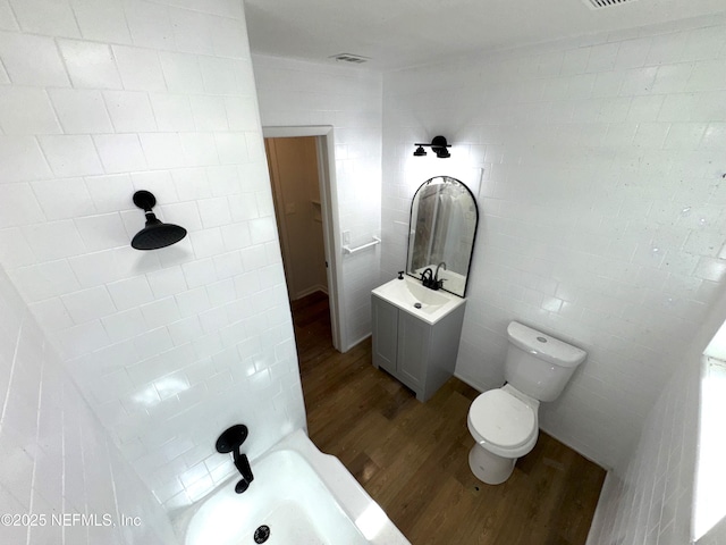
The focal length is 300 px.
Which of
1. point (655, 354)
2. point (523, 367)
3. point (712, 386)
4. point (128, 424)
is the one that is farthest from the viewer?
point (523, 367)

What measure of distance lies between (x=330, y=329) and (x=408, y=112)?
7.09ft

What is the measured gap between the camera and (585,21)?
119 centimetres

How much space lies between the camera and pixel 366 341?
3.01 meters

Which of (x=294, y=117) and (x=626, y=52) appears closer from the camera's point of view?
(x=626, y=52)

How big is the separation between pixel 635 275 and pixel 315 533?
2.17 meters

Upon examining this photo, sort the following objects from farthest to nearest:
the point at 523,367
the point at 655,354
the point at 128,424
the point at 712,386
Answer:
the point at 523,367
the point at 655,354
the point at 128,424
the point at 712,386

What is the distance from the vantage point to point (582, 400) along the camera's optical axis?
6.13 feet

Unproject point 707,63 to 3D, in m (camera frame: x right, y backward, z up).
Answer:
(1.33, -1.15, 0.81)

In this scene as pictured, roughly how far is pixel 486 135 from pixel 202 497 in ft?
8.49

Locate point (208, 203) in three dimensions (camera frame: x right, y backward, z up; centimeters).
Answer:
(-61, -117, 27)

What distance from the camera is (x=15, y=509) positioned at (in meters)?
0.47

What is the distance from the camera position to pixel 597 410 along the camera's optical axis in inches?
71.9

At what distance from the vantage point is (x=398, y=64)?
1.92 m

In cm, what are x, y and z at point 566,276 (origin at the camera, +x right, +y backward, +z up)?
(118, -171, -2)

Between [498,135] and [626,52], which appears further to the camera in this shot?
[498,135]

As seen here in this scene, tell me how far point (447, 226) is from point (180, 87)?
5.65 ft

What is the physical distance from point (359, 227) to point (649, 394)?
6.84 feet

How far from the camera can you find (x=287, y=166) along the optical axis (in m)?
3.10

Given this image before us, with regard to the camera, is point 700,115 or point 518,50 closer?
point 700,115

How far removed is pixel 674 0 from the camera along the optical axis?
996mm

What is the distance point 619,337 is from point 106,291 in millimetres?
2402

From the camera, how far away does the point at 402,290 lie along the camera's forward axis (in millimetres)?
2432
